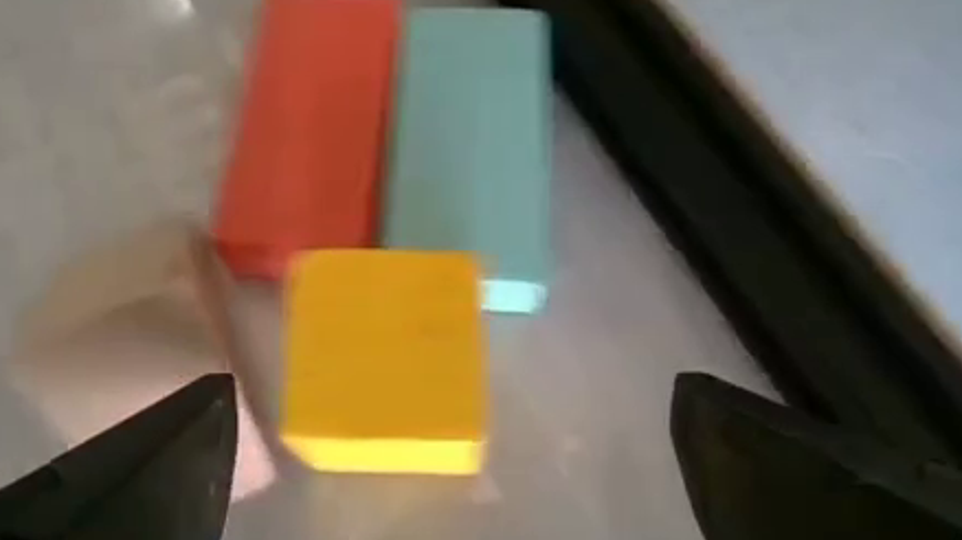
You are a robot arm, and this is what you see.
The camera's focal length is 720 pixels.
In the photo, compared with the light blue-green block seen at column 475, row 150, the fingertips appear lower.
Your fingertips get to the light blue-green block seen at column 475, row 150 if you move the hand 0.7 centimetres right, 3.4 centimetres up and 3.8 centimetres forward.
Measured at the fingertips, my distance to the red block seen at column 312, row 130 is 6.2 centimetres.
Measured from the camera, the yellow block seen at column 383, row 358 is 10.3 centimetres away.
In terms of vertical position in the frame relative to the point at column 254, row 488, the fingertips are further up.
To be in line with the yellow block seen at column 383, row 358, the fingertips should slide 1.0 centimetres left.
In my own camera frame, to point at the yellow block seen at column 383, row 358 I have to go up.
